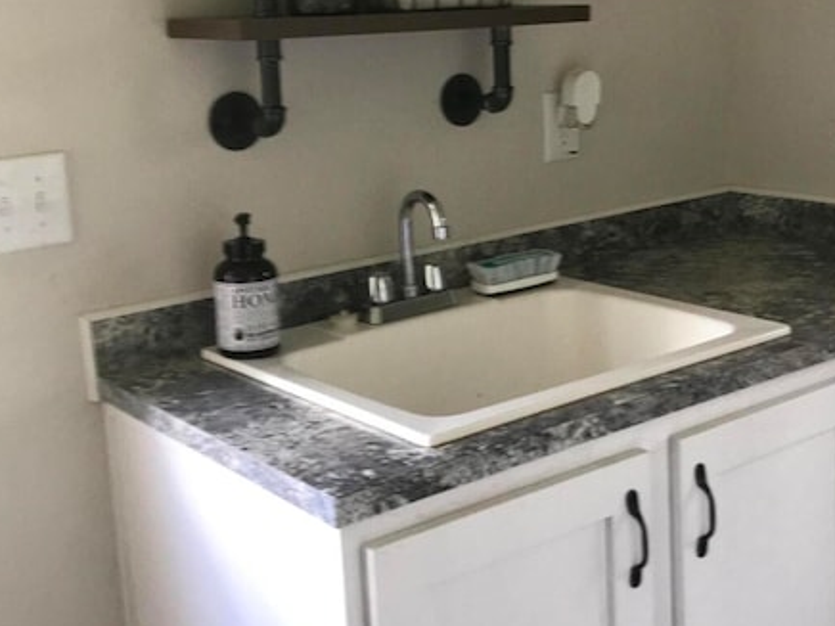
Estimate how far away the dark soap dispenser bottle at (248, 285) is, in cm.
172.9
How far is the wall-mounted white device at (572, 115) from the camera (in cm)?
220.1
